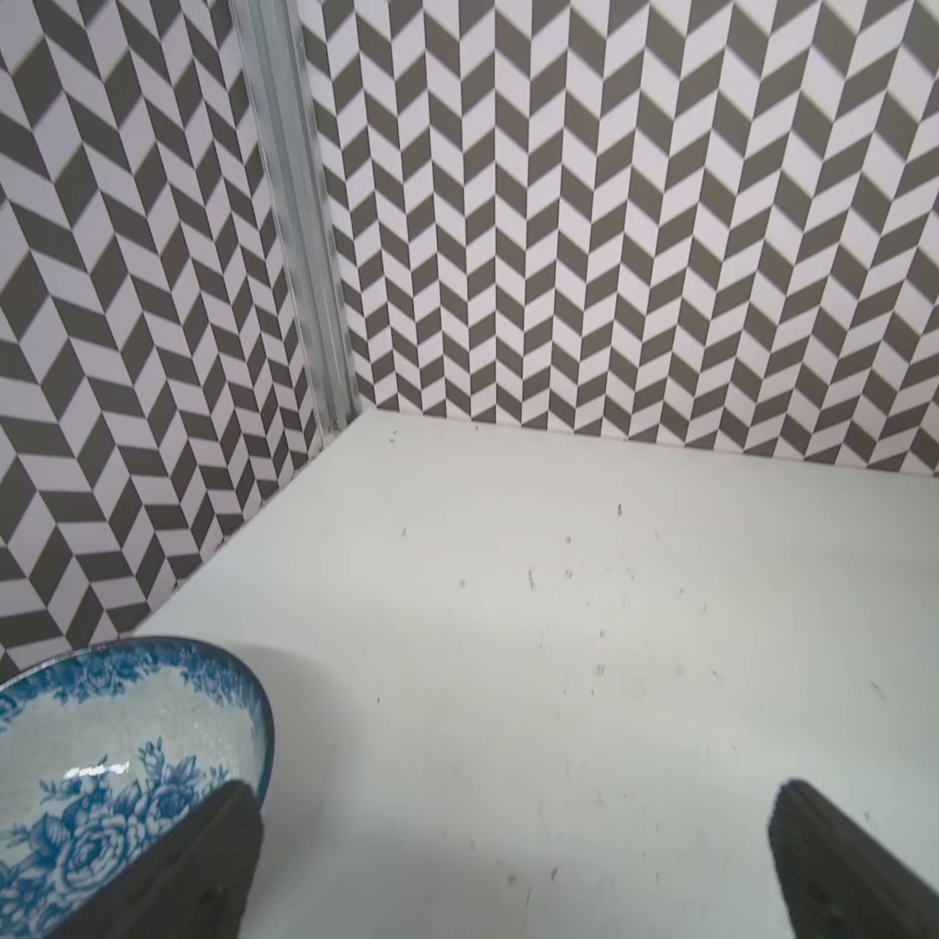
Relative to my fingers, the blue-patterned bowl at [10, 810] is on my left.
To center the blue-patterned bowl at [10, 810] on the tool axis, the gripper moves 19 cm to the left and 12 cm down.
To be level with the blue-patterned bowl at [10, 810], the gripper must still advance 7 cm.
